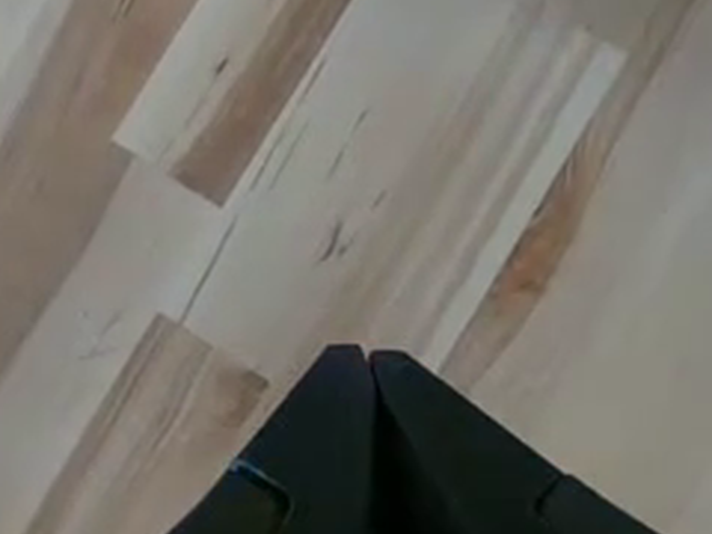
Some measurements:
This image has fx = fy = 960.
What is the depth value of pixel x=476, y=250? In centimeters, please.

31.8 cm.

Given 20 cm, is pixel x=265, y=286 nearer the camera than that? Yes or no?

No.

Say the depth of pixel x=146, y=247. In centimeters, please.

31.5 cm.

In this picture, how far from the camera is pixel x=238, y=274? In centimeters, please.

31.5 cm.

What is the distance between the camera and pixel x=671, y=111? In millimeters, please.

321 mm.

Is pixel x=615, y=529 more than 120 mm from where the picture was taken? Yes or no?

No.

